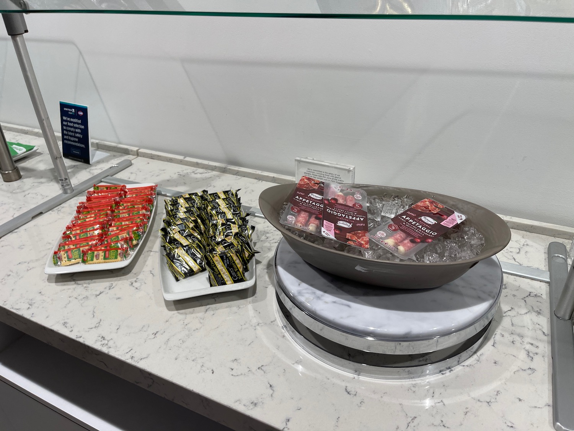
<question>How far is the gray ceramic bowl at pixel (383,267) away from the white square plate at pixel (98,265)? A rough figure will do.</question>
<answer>23 in</answer>
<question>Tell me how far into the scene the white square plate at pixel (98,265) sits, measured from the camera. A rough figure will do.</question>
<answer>40 in</answer>
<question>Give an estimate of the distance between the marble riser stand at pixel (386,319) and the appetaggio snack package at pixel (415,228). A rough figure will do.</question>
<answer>6 in</answer>
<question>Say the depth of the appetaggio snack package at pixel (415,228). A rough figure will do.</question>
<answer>34 in</answer>
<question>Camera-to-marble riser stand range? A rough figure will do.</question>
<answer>32 in</answer>
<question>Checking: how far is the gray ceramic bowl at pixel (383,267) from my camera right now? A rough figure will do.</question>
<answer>31 in</answer>
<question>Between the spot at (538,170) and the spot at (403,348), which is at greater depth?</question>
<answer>the spot at (538,170)</answer>
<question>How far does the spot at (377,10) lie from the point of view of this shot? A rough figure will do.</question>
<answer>26 in</answer>
